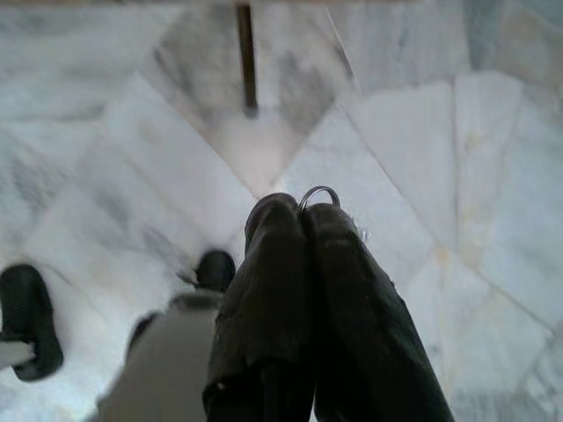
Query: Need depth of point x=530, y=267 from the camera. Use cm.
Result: 72.1 centimeters.
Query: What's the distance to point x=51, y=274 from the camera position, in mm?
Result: 616 millimeters.
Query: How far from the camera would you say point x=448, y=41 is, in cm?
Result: 70.1 centimeters.
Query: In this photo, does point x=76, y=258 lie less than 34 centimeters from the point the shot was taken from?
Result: No.
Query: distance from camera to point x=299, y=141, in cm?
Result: 66.4 centimeters.
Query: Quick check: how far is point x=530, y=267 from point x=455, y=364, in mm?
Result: 251 millimeters.
